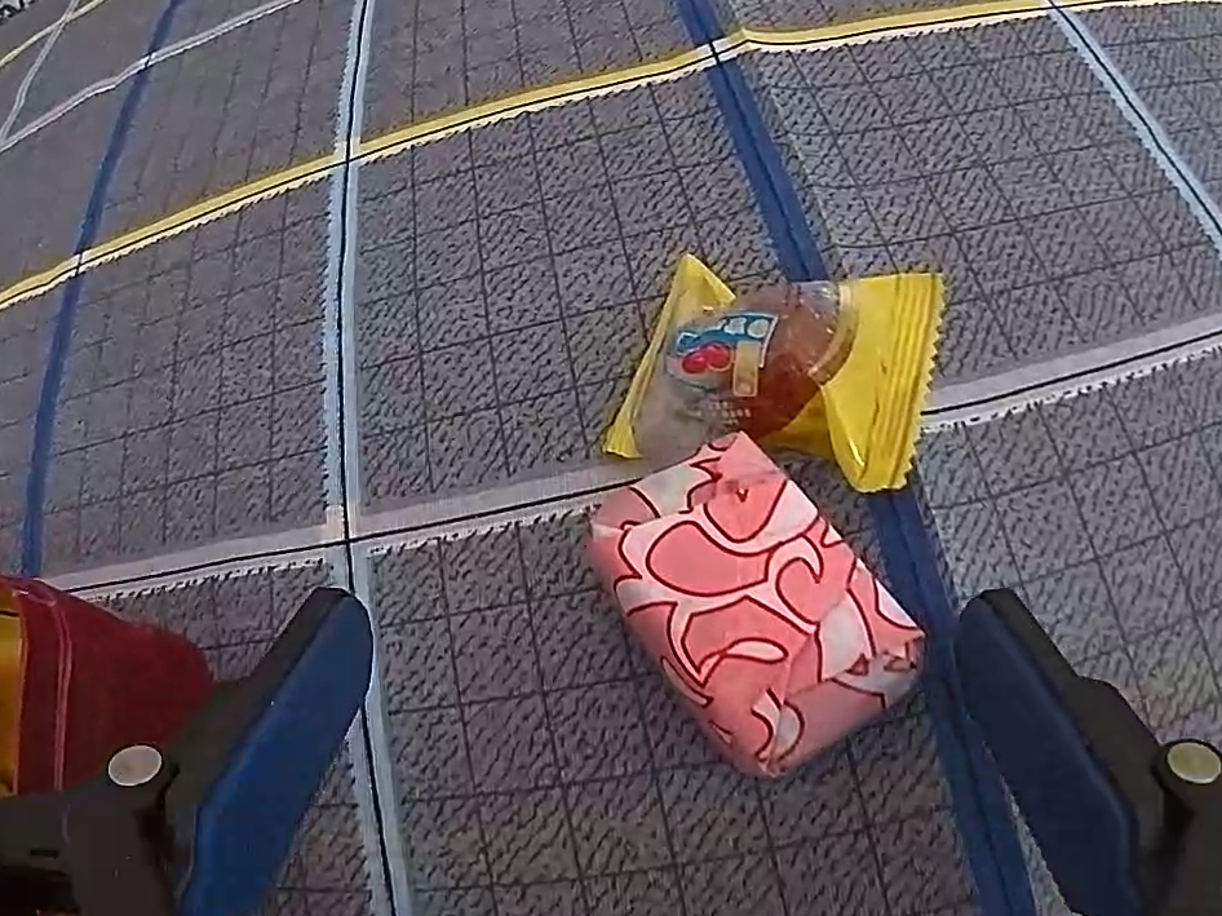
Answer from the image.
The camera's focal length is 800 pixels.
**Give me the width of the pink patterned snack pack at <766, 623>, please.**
0.033 metres.

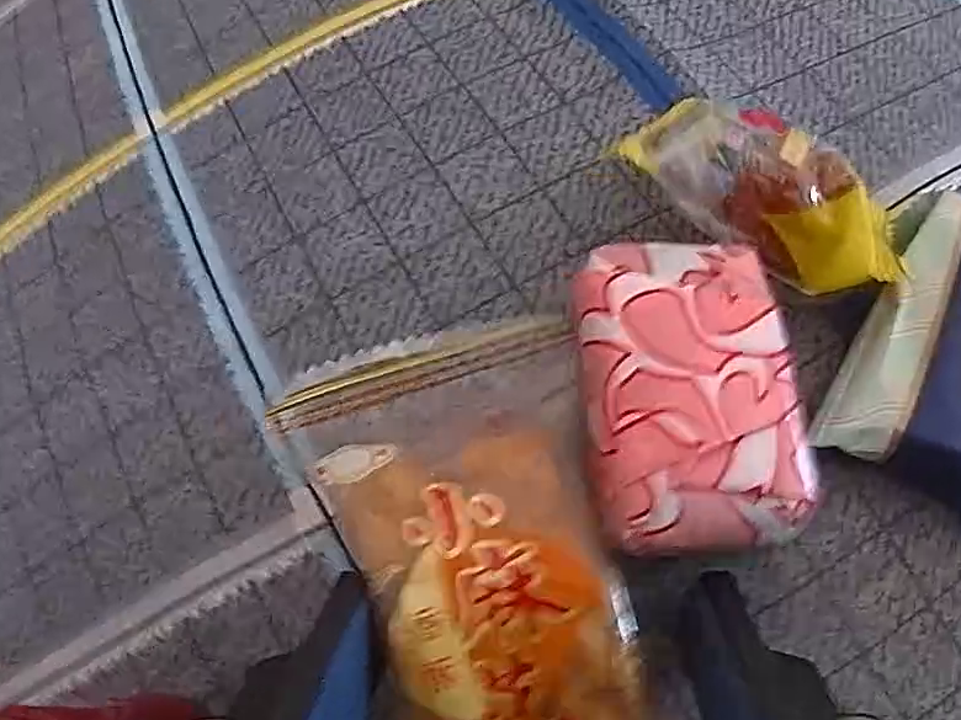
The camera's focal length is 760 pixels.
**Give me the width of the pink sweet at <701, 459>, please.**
0.033 metres.

